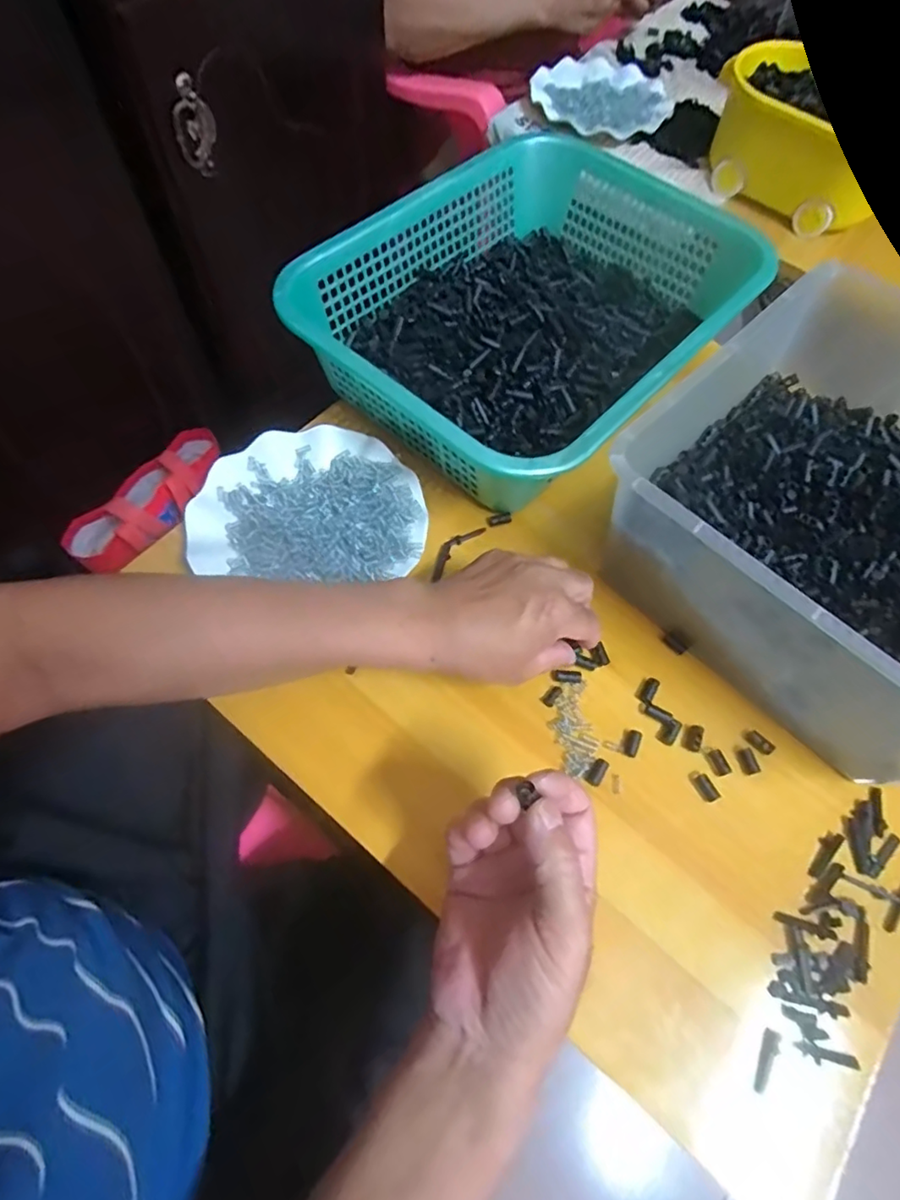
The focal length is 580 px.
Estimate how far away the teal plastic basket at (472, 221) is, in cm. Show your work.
Edge pixels: (383, 429), (647, 171)
Actual size: about 33.5 cm
Size in pixels = sqrt((647 - 383)^2 + (429 - 171)^2) = 369 px
Depth = focal length * actual size / size in pixels = 580 * 33.5 / 369 = 52.7 cm
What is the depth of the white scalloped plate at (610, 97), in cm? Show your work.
Edge pixels: (532, 75), (668, 119)
Actual size: about 19.5 cm
Size in pixels = sqrt((668 - 532)^2 + (119 - 75)^2) = 143 px
Depth = focal length * actual size / size in pixels = 580 * 19.5 / 143 = 79.1 cm
